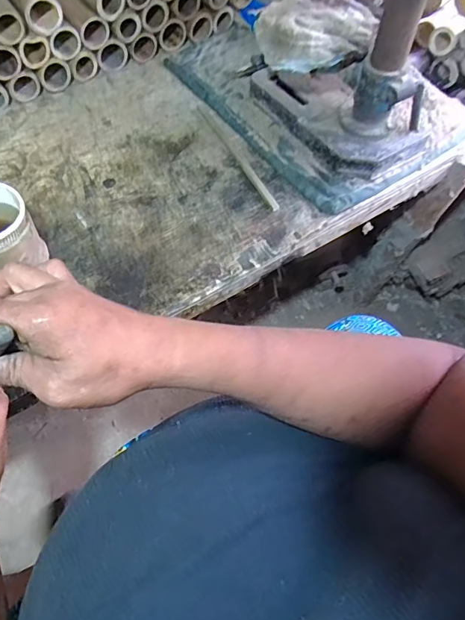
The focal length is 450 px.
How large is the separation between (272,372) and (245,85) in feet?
2.18

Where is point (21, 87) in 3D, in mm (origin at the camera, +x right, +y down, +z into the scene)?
(-372, -389, 764)

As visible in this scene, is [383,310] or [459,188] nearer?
[459,188]

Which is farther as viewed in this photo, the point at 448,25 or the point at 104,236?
the point at 448,25

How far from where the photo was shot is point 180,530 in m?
0.30

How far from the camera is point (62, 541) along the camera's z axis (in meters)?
0.34

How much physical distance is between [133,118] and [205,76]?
166mm

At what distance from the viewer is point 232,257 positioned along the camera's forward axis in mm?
636

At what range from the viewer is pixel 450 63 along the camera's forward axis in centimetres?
86.2

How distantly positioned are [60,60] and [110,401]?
722 millimetres

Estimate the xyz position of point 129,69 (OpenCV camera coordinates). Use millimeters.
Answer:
(-198, -456, 846)

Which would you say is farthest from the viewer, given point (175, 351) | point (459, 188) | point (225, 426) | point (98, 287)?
point (459, 188)

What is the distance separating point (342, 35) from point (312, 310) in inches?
26.63

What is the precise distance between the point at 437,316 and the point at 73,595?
3.622ft

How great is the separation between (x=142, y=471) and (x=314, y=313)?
904 mm

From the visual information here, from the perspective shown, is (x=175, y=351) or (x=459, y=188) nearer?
(x=175, y=351)

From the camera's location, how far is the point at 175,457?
1.157 feet

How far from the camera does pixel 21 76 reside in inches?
29.36

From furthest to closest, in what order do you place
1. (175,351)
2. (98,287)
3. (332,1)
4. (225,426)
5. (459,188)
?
(459,188) → (332,1) → (98,287) → (225,426) → (175,351)

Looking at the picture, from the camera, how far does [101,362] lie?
0.27 meters

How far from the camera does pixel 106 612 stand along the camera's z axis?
280 mm

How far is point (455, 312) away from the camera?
1189mm

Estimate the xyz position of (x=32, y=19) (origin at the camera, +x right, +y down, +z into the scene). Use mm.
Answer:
(-317, -459, 691)
